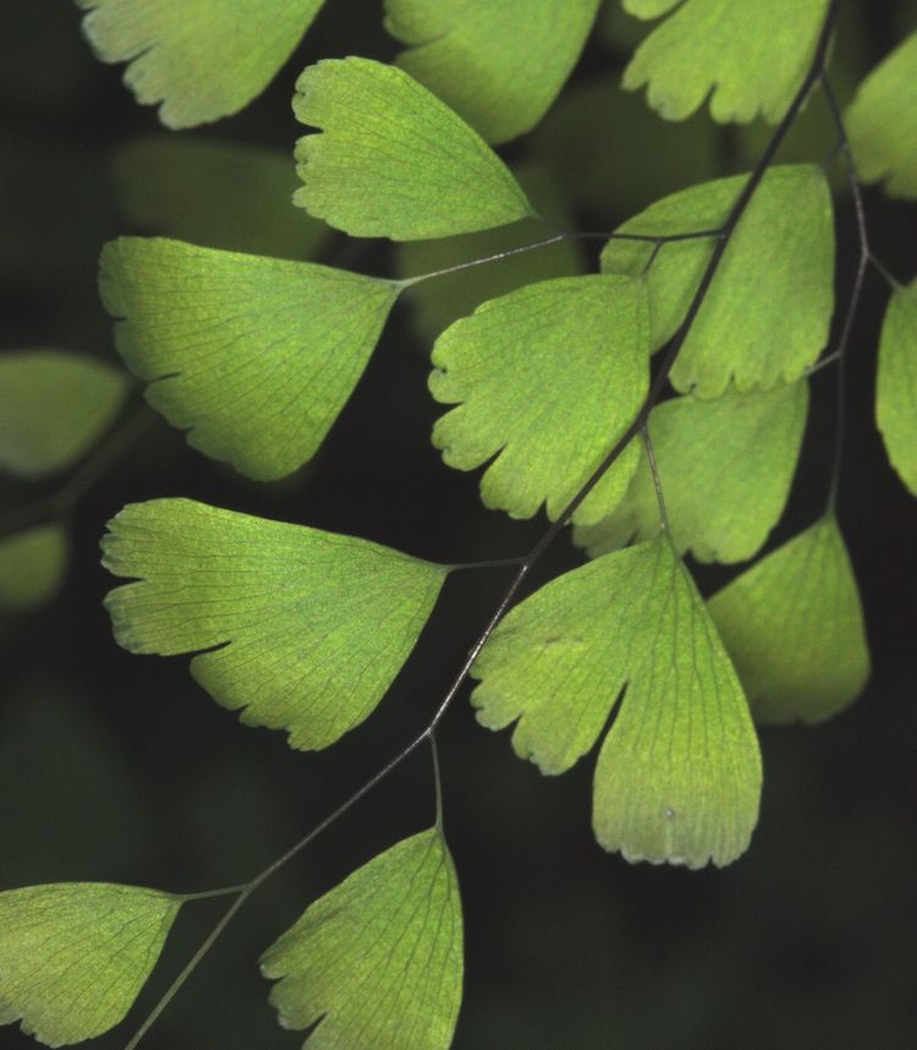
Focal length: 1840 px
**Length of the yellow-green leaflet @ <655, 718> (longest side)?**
approx. 1.5 cm

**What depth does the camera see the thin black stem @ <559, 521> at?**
approx. 8.0 cm

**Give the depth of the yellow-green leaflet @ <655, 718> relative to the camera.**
approx. 8.1 cm

